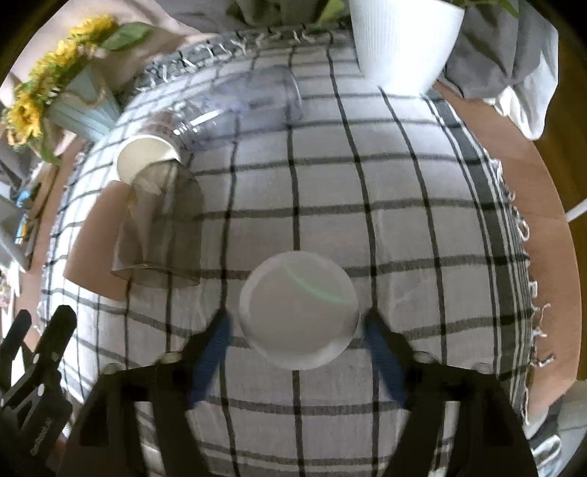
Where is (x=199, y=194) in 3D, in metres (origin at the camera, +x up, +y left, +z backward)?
(0.041, 0.086, -0.194)

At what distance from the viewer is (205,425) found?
0.13 metres

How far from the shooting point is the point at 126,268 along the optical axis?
12.2 centimetres

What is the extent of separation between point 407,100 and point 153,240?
0.31 metres

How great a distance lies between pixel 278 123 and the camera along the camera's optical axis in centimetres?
21.7

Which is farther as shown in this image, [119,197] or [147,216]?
[119,197]

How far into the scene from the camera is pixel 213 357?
0.08 m

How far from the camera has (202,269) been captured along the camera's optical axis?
182 mm

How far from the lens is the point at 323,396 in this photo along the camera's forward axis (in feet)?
0.44

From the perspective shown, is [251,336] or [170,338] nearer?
[251,336]

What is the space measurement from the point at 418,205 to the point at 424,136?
94 millimetres

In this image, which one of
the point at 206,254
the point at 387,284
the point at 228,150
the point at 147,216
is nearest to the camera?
the point at 147,216

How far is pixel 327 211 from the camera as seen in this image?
7.26 inches

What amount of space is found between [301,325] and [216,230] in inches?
5.06

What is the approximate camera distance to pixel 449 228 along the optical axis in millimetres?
164

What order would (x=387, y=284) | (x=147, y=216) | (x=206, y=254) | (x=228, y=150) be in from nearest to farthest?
(x=147, y=216) < (x=387, y=284) < (x=206, y=254) < (x=228, y=150)

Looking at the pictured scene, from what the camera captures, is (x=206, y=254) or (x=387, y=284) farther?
(x=206, y=254)

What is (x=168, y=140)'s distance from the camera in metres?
0.17

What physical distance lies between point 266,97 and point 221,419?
0.27 metres

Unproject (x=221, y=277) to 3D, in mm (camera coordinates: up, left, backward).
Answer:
(-31, 59, -177)

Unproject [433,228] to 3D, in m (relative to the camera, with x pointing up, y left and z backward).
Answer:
(0.010, -0.118, -0.167)

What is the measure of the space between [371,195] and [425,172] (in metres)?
0.07

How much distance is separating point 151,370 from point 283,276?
0.234 feet
